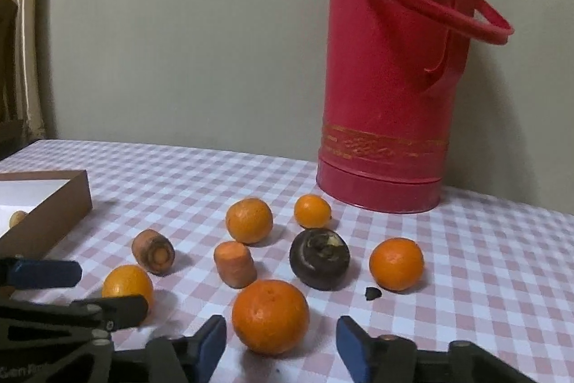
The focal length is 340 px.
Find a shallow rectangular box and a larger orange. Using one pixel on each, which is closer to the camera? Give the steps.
Shallow rectangular box: at (57, 211), depth: about 26.2 cm
Larger orange: at (270, 312), depth: about 16.5 cm
Depths: 16.5 < 26.2
Closer to the camera: larger orange
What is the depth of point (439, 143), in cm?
30.7
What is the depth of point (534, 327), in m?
0.187
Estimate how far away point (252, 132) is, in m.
0.511
